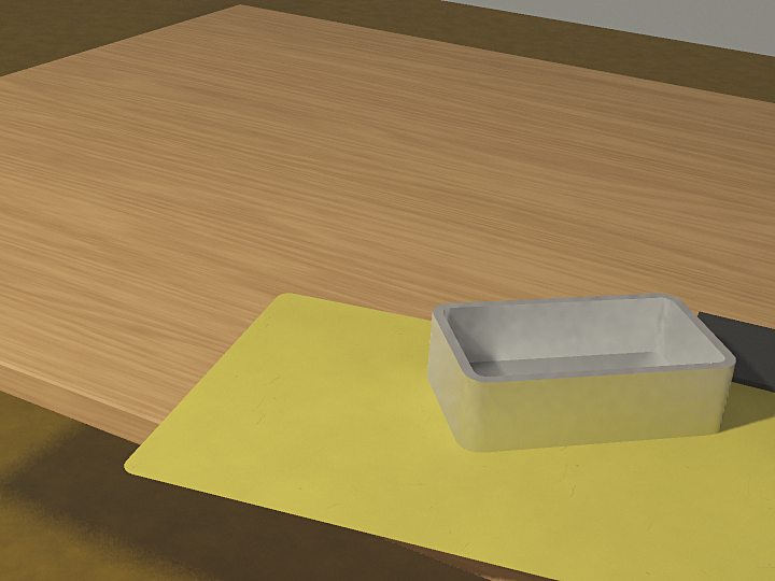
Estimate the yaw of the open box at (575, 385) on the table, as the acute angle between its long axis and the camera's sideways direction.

12°

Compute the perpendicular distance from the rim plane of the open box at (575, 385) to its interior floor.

2 inches

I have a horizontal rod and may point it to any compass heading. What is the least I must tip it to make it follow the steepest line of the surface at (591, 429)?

90°

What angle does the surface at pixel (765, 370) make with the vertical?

90°

